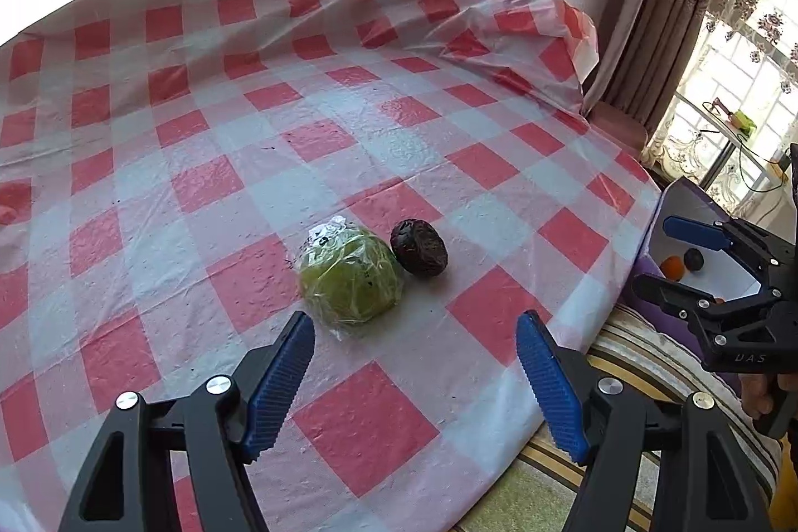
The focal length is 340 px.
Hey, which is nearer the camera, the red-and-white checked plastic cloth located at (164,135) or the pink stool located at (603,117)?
The red-and-white checked plastic cloth is closest.
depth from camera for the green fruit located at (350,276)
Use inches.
Close to 7.0 in.
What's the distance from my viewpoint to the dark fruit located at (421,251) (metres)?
That's 0.206 m.
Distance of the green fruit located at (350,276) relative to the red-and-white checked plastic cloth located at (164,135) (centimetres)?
About 27.8 cm, straight-line.
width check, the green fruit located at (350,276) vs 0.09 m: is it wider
No
